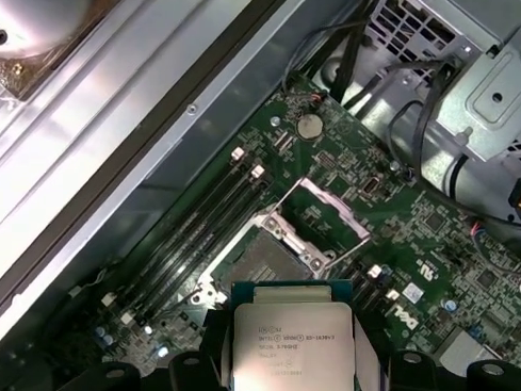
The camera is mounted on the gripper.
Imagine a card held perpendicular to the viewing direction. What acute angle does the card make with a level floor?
4 deg.
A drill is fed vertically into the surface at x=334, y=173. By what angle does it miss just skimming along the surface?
87 deg.
